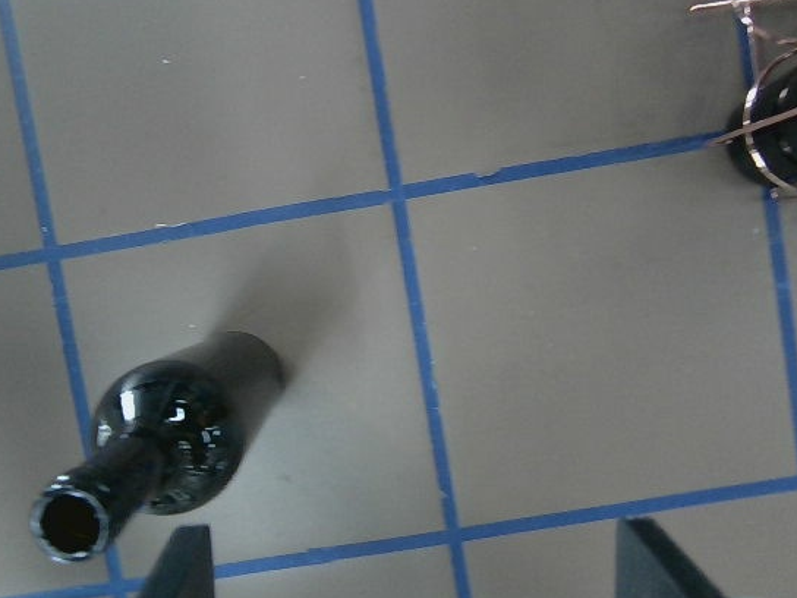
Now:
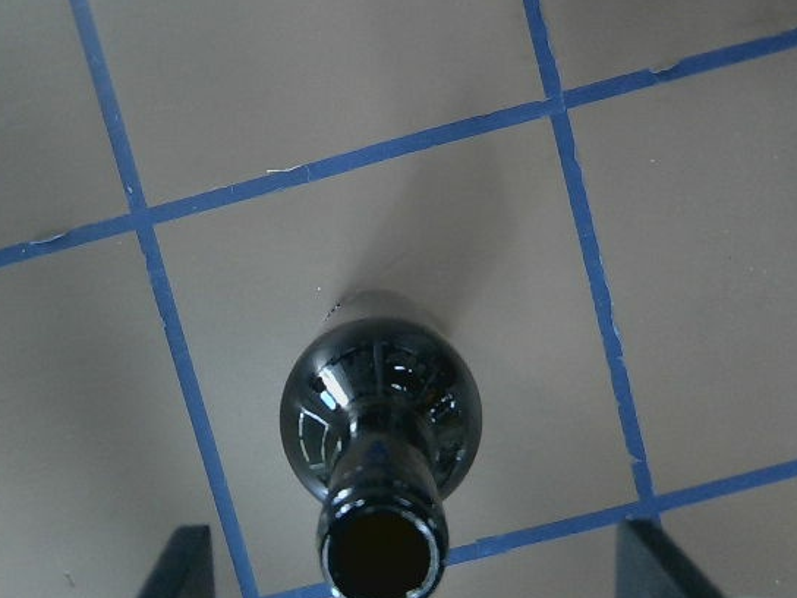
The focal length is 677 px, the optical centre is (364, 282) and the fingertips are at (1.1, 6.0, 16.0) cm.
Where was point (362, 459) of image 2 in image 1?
[92, 460]
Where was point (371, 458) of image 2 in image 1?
[97, 459]
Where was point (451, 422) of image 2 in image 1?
[219, 444]
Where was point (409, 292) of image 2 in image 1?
[264, 336]
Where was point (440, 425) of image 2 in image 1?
[212, 445]
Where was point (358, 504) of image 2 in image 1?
[66, 487]
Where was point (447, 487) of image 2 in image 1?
[212, 490]
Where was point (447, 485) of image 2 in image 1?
[213, 489]
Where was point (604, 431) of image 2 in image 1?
[420, 468]
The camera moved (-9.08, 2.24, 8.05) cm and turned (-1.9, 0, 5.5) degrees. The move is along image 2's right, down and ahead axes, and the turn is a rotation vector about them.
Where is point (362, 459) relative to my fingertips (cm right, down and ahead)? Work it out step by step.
Same point in image 1: (92, 460)
Lens distortion: small
With the camera's turn undone = (92, 460) rotated by (1.9, 0, -5.5) degrees = (111, 461)
Shift in x = 111 - 362 = -251 px
Pixels from centre = 111 - 364 = -253 px
Depth = (focal length * move right - pixels from centre * move ahead) / shift = (677 * (-9.08) - (-253) * 8.05) / (-251) = (-6147.16 - (-2036.65)) / (-251) = -4110.51 / (-251) = 16.4 cm
Right of the camera = (x - centre x) * depth / focal length = (362 - 364) * 16.4 / 677 = 0.0 cm
Down from the camera = (y - centre y) * depth / focal length = (459 - 282) * 16.4 / 677 = 4.3 cm
Offset = (right, down, depth) - fingertips = (0.0, 4.3, 16.4) - (1.1, 6.0, 16.0) = (-1.1, -1.7, 0.4) cm
Between the fingers? maybe
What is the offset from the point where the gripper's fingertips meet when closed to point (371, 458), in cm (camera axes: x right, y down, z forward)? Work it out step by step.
Same point in image 1: (97, 459)
Lens distortion: small
With the camera's turn undone = (97, 459) rotated by (1.9, 0, -5.5) degrees = (116, 460)
Shift in x = 116 - 371 = -255 px
Pixels from centre = 116 - 364 = -248 px
Depth = (focal length * move right - pixels from centre * move ahead) / shift = (677 * (-9.08) - (-248) * 8.05) / (-255) = (-6147.16 - (-1996.4)) / (-255) = -4150.76 / (-255) = 16.3 cm
Right of the camera = (x - centre x) * depth / focal length = (371 - 364) * 16.3 / 677 = 0.2 cm
Down from the camera = (y - centre y) * depth / focal length = (458 - 282) * 16.3 / 677 = 4.2 cm
Offset = (right, down, depth) - fingertips = (0.2, 4.2, 16.3) - (1.1, 6.0, 16.0) = (-0.9, -1.8, 0.3) cm
Between the fingers? maybe
